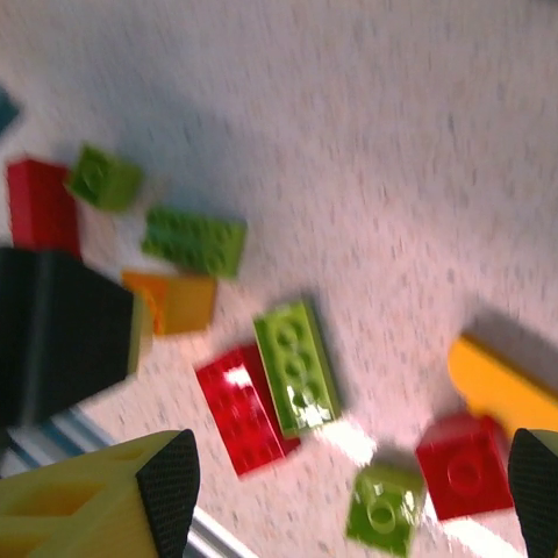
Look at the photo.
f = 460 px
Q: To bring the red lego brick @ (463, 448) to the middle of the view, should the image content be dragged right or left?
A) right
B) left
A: B
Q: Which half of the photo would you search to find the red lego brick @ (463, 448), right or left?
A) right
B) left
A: A
